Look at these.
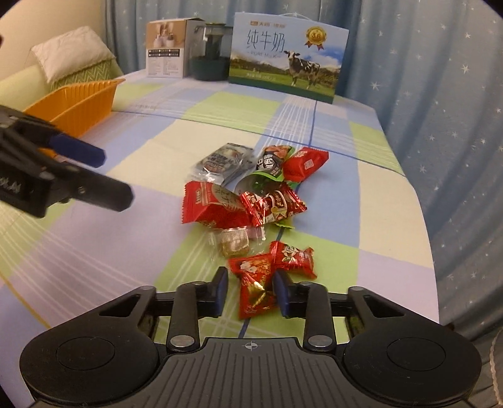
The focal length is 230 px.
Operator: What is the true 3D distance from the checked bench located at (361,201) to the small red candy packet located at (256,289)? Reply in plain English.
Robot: About 0.177 m apart.
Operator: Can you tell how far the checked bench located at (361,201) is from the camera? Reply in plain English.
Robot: About 0.257 m from the camera.
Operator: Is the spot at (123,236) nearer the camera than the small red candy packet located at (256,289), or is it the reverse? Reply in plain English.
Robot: It looks like the small red candy packet located at (256,289) is nearer.
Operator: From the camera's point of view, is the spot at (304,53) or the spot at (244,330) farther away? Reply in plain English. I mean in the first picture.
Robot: Farther: the spot at (304,53)
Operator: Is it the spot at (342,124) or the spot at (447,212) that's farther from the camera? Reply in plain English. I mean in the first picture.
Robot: I'd go with the spot at (447,212).
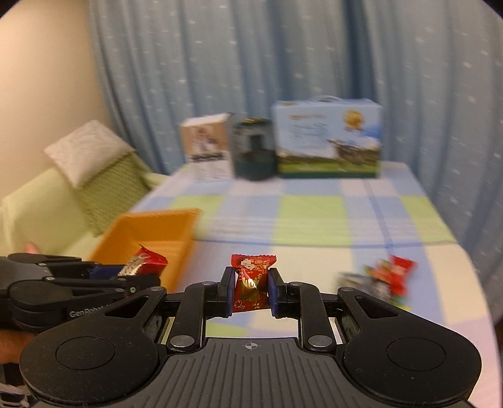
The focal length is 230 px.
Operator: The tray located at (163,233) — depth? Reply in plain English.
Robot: Depth: 0.488 m.
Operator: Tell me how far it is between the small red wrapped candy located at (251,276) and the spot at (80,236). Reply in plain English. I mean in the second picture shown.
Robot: Around 1.460 m, point to point.
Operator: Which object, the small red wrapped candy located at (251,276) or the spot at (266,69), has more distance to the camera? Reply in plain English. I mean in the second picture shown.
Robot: The spot at (266,69) sits farther back.
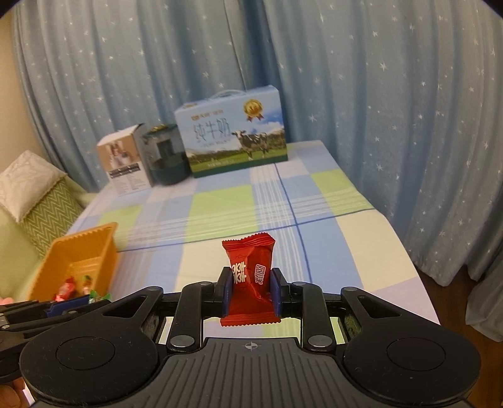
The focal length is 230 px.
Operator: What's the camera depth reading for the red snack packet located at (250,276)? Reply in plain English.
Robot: Approximately 0.131 m.
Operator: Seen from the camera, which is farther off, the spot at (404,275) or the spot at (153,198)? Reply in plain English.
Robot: That would be the spot at (153,198).
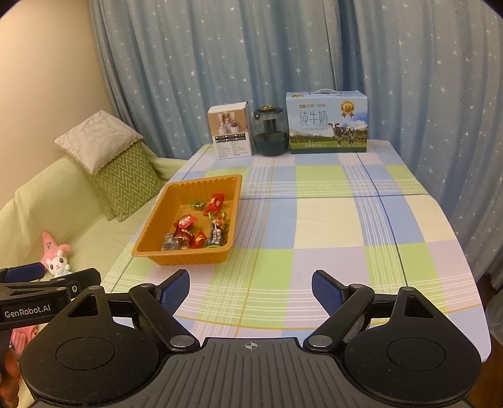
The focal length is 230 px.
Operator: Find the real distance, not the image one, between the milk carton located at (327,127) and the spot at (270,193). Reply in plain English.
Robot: They're about 0.323 m apart.
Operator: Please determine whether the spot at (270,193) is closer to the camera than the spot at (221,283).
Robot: No
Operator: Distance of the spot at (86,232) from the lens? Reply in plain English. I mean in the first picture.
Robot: About 0.188 m from the camera.
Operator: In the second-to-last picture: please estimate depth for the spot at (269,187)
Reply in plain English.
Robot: Approximately 0.552 m.
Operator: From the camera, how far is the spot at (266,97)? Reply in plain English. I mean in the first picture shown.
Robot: About 0.480 m.
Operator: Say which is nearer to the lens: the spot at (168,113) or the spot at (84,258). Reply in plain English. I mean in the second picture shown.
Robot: The spot at (84,258) is closer.
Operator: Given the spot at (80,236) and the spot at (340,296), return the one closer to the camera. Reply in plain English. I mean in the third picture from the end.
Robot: The spot at (340,296).
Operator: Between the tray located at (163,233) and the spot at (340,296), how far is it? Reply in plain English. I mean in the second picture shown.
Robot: 0.461 m
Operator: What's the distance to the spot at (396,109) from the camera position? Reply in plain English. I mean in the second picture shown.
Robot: Estimated at 0.594 m.
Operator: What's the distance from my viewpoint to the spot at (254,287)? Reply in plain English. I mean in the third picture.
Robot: It's roughly 0.129 m from the lens.
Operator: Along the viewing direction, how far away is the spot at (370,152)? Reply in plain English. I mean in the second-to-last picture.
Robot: Close to 0.754 m.
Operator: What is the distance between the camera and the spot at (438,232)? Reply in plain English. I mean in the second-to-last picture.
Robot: Around 0.867 m.
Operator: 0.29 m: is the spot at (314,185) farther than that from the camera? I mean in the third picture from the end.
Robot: Yes
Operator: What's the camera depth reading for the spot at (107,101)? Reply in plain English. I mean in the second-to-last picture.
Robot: It's roughly 0.872 m from the lens.
